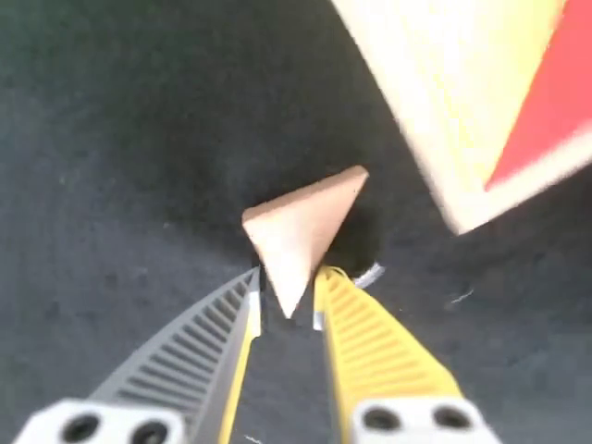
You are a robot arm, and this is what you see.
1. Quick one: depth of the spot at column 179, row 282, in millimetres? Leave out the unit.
123
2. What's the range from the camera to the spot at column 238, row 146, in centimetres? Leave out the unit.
10.5
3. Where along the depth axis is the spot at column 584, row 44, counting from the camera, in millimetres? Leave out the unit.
99
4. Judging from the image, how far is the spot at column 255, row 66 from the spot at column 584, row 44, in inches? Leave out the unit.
3.1
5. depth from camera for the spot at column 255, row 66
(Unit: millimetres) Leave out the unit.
97
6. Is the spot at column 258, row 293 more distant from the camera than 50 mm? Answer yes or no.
yes
